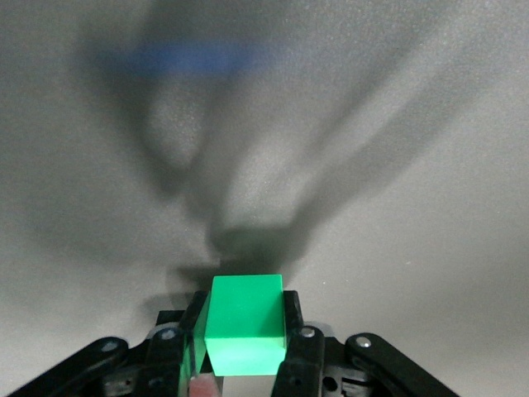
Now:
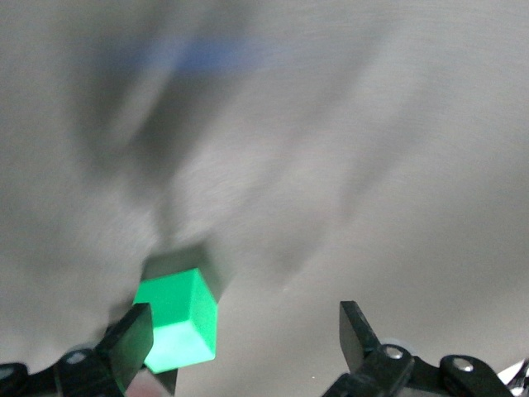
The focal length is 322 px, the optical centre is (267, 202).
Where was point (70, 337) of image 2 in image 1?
[169, 294]
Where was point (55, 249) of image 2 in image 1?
[175, 199]
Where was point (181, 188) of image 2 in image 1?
[333, 137]
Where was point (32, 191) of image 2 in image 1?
[165, 130]
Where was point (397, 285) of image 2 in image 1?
out of view
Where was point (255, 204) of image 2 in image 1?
[412, 162]
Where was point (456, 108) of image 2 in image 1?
out of view
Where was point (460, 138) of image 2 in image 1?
out of view
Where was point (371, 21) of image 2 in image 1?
out of view
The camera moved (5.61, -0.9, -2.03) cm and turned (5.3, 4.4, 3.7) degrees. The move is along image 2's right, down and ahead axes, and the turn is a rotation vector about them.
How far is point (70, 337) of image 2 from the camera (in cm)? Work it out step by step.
Same point in image 1: (169, 294)
Lens distortion: small
Corrected for the turn = (169, 294) rotated by (-5.3, -4.4, -3.7) degrees = (145, 338)
Shift in x = 145 − 70 = 75 px
Pixels from centre = 145 − 267 = -122 px
Depth = (focal length × move right − pixels from centre × move ahead) / shift = (322 × 5.61 − (-122) × (-2.03)) / 75 = (1806.42 − 247.66) / 75 = 1558.76 / 75 = 20.8 cm
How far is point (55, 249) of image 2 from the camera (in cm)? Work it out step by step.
Same point in image 1: (175, 199)
Lens distortion: small
Corrected for the turn = (175, 199) rotated by (-5.3, -4.4, -3.7) degrees = (148, 236)
Shift in x = 148 − 55 = 93 px
Pixels from centre = 148 − 267 = -119 px
Depth = (focal length × move right − pixels from centre × move ahead) / shift = (322 × 5.61 − (-119) × (-2.03)) / 93 = (1806.42 − 241.57) / 93 = 1564.85 / 93 = 16.8 cm
